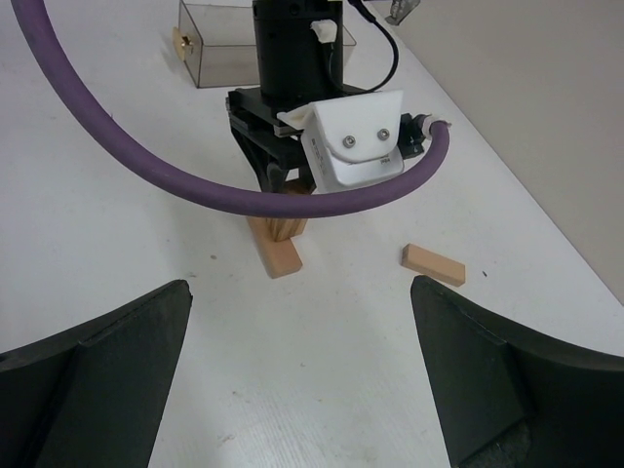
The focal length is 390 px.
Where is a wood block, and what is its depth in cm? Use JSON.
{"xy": [421, 260], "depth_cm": 42.9}
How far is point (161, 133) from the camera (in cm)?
42.3
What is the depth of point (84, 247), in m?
0.332
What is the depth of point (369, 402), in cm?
34.2
